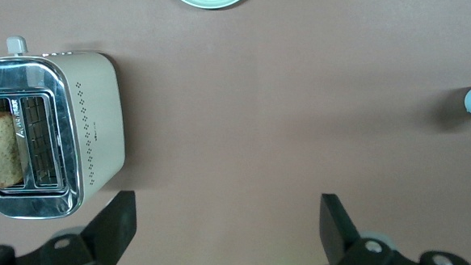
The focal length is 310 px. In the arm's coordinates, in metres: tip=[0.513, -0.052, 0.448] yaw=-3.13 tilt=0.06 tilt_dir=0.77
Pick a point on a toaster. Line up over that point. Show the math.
Toaster: at (61, 97)
Going straight down, the gripper lands at: (253, 94)
Error right in the image: about -0.270 m
Error up in the image: about 0.025 m
Image right, in the arm's axes = (cos(yaw), sin(yaw)) = (cos(-3.13), sin(-3.13)) = (-1.000, -0.012)
Image up, in the arm's axes = (-sin(yaw), cos(yaw)) = (0.012, -1.000)
Move = error right * image right + error up * image up = -0.270 * (-1.000, -0.012) + 0.025 * (0.012, -1.000) = (0.270, -0.022) m
New position = tip + move = (0.513, -0.052) + (0.270, -0.022) = (0.783, -0.074) m
Length of the move = sqrt(0.270^2 + (-0.022)^2) = 0.271 m
Lined up before the move (within 0.02 m)? 0.271 >= 0.02, so no
